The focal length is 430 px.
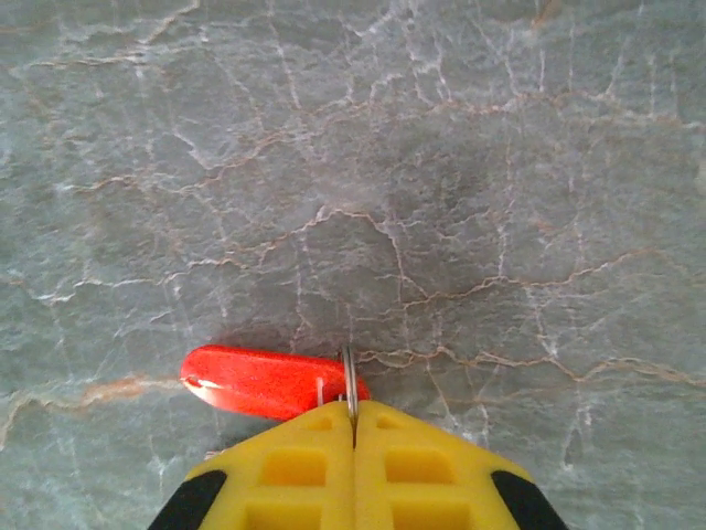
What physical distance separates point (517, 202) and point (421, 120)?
0.093ft

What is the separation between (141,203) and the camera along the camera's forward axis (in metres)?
0.110

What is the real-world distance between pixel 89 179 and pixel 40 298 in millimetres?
38

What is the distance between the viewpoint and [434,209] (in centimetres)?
10.0

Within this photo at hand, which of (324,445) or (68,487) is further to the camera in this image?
(68,487)

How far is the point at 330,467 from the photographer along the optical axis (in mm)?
67

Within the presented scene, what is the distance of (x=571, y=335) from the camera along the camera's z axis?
10.0 centimetres

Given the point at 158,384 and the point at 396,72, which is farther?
the point at 158,384

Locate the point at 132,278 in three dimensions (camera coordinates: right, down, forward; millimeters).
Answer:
(-60, 5, 114)

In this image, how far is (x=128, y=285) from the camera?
11.4 cm

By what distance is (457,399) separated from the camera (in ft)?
0.350

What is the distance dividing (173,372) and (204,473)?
0.059 meters

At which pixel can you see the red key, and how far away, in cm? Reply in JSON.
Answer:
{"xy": [259, 381], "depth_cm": 10.7}

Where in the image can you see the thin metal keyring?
(349, 381)

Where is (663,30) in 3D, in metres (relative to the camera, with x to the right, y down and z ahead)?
(0.063, -0.047, 0.087)

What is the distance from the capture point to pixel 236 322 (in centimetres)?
11.2

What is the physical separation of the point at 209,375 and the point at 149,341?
22 millimetres

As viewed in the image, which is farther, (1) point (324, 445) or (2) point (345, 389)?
(2) point (345, 389)

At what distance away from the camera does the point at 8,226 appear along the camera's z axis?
0.117 meters
